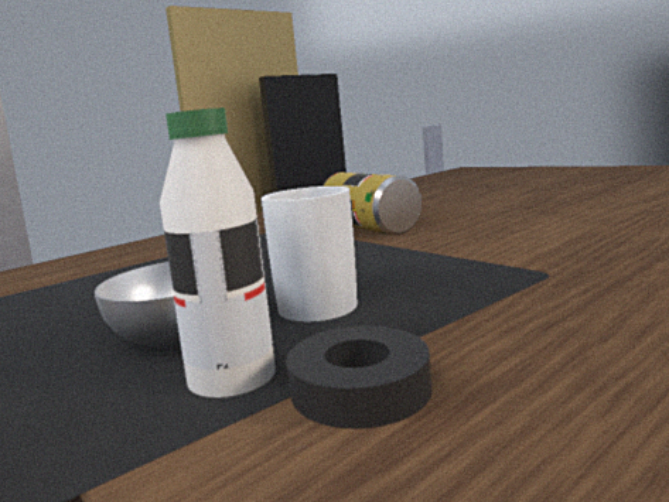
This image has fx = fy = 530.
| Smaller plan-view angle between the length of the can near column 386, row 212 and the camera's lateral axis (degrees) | 59 |
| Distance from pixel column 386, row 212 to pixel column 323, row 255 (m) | 0.235 |
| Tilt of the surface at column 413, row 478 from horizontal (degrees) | 0 |
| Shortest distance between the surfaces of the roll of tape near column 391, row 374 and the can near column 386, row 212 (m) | 0.285 |
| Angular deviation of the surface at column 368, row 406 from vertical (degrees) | 0 |
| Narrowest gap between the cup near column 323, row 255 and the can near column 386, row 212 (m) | 0.171 |
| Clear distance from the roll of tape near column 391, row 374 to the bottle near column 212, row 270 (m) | 0.016 |
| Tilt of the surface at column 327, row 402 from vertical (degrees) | 0 |
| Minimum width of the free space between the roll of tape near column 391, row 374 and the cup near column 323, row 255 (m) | 0.063 |
